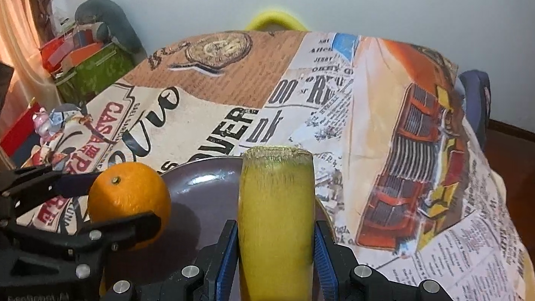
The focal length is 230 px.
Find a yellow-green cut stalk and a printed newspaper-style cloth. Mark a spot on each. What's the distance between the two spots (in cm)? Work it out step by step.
Yellow-green cut stalk: pixel (277, 206), depth ≈ 9.9 cm
Printed newspaper-style cloth: pixel (407, 190), depth ≈ 19.4 cm
Offset across the image ≈ 12.5 cm
Depth offset = 19.4 − 9.9 = 9.5 cm
Total distance = √(offset across the image² + depth offset²) = √(12.5² + 9.5²) = 15.7 cm
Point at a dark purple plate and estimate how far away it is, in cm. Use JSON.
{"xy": [204, 187], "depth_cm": 21.4}
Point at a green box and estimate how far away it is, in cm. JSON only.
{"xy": [111, 62], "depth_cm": 109.2}
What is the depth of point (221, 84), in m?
0.355
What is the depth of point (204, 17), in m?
1.026
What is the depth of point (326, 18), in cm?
92.9
